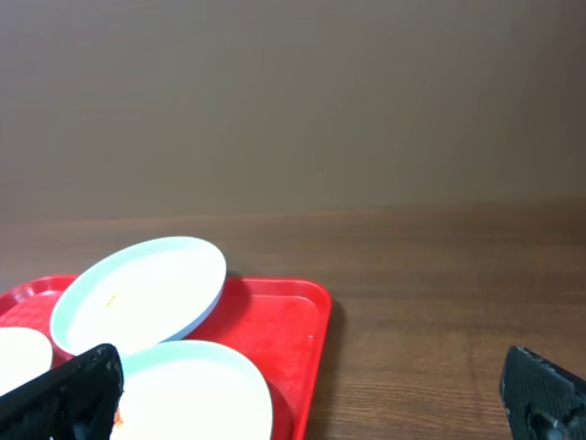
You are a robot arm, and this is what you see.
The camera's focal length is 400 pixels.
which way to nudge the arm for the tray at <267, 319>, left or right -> Left
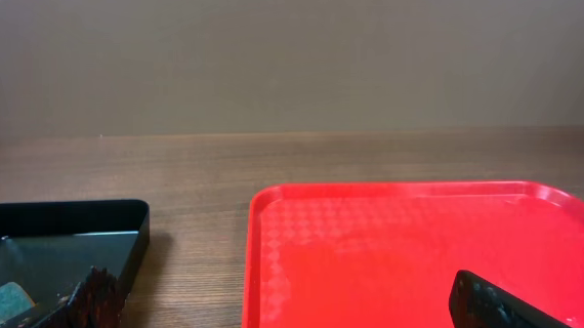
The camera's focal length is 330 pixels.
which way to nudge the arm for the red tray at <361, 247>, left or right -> Right
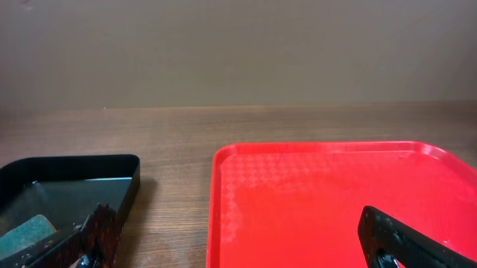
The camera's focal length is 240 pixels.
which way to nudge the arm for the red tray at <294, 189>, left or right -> Right
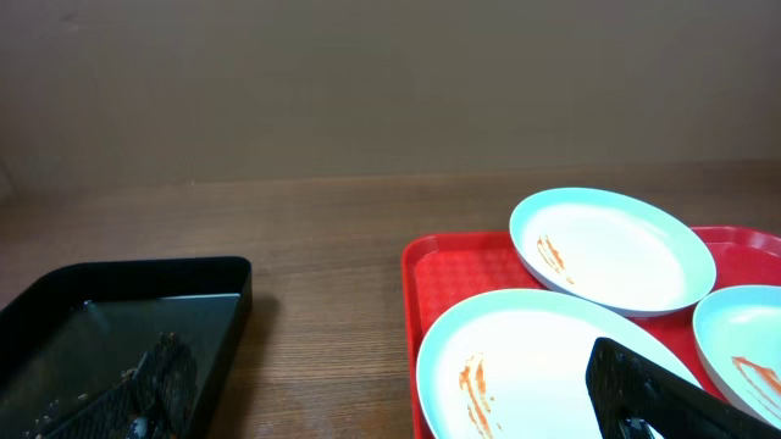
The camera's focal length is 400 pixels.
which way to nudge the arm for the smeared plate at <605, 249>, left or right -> Right
